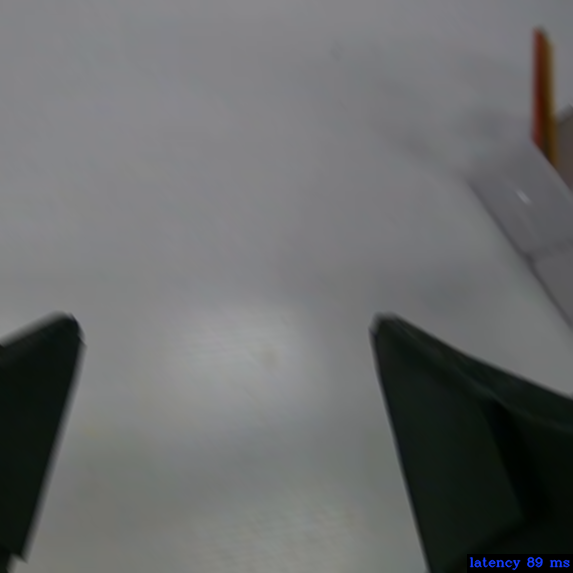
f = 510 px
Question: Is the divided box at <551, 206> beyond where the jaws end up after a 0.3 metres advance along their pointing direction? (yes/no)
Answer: no

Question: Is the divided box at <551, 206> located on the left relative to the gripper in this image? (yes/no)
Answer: no

